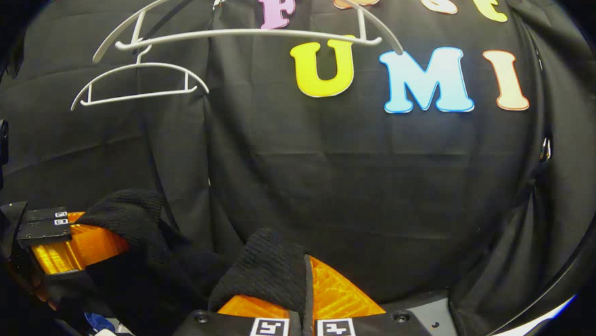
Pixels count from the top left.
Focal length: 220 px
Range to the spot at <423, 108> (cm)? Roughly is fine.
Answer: 65 cm.
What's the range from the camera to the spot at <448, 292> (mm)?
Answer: 745 mm.
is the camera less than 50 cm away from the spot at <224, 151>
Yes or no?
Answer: No.
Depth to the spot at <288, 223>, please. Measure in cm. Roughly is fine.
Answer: 95 cm.
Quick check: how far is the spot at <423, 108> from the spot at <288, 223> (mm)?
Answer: 783 mm.
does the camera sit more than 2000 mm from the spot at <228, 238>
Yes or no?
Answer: No.
